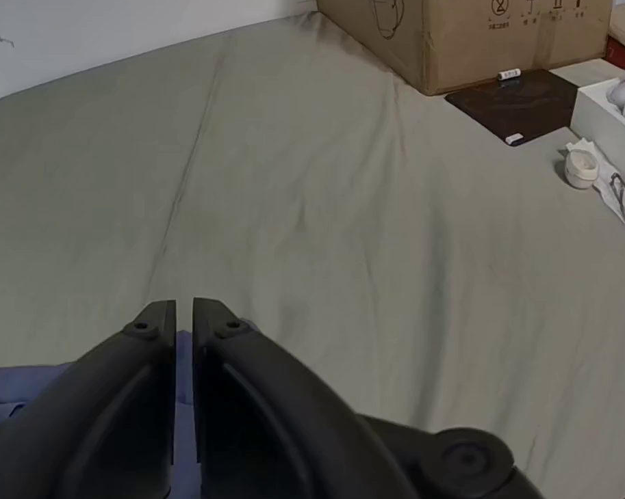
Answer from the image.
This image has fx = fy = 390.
* **excess range of pixel 189,42 relative to pixel 297,277:** 0.517 m
* **pixel 112,279 camera depth:** 0.390 m
* **proximity winner pixel 245,348 vs pixel 193,50:** pixel 245,348
